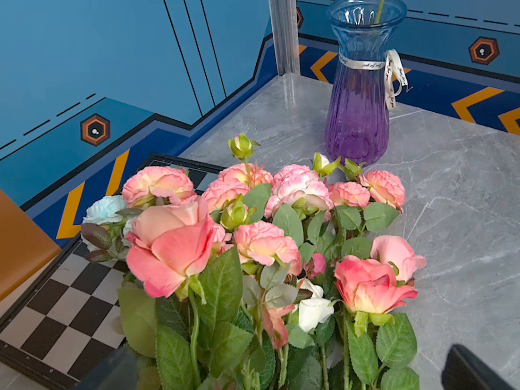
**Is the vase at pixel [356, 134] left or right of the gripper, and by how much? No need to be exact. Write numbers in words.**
right by ten centimetres

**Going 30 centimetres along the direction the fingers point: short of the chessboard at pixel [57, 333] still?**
no

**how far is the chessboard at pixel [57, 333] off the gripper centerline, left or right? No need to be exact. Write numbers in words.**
left by twenty-six centimetres

